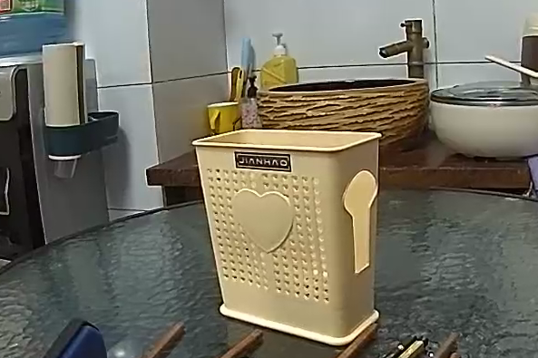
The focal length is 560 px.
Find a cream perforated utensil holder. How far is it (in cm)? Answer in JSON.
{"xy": [289, 198], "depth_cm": 41.2}
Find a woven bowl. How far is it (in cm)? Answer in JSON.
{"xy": [390, 108], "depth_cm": 112.0}
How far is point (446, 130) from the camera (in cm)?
108.1
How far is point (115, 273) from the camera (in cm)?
59.1
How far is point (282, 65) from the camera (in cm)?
149.2
